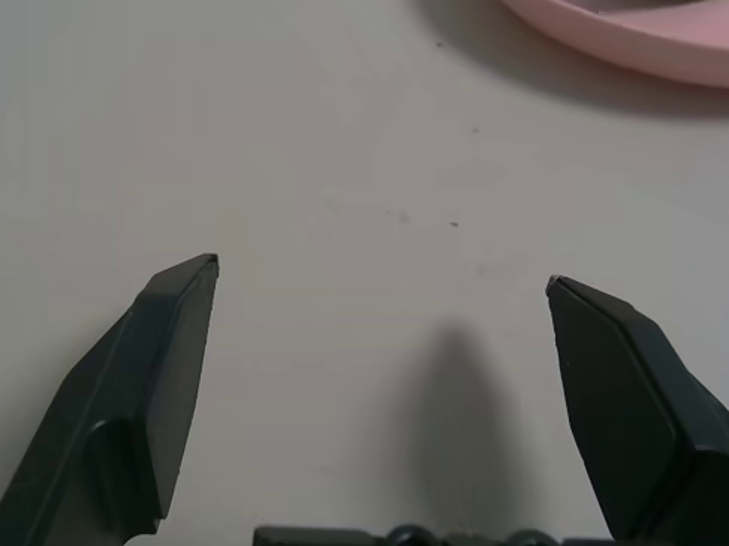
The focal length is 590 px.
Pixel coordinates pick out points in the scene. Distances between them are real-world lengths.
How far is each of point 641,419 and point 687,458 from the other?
11mm

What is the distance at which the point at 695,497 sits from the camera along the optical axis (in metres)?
0.084

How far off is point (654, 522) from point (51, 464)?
8.5 cm

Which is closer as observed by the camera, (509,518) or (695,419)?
(695,419)

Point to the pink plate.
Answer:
[635, 20]

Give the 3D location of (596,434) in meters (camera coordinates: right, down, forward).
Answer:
(0.040, 0.028, 0.106)

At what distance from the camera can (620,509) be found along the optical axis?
0.317 ft

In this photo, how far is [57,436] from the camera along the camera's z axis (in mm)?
74

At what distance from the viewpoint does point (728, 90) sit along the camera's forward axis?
201 millimetres

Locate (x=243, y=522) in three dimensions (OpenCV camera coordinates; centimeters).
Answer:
(-2.6, 5.4, 12.9)

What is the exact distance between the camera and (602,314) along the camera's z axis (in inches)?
4.20

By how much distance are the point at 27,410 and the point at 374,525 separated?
89 millimetres

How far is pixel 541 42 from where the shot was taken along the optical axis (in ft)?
0.721

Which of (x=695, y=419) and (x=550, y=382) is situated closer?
(x=695, y=419)

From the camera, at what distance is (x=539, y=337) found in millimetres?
149

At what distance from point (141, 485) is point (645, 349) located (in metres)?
0.080

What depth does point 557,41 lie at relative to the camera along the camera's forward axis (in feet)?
0.725
